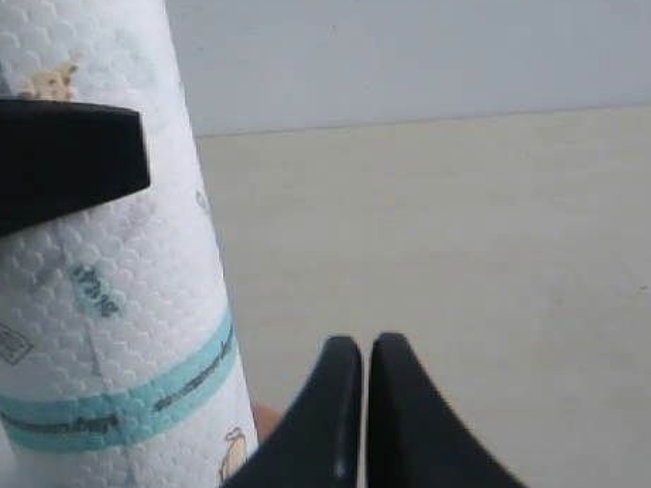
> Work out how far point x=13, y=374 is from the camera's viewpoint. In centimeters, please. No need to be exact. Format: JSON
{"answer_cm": 15}
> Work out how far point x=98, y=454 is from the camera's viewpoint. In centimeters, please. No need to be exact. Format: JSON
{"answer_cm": 16}
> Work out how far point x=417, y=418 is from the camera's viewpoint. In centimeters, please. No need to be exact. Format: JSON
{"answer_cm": 9}
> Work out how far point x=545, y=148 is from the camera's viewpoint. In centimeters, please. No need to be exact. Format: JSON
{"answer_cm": 61}
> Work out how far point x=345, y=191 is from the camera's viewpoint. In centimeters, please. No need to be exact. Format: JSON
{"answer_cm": 58}
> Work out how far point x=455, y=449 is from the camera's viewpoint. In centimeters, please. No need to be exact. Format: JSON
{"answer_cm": 8}
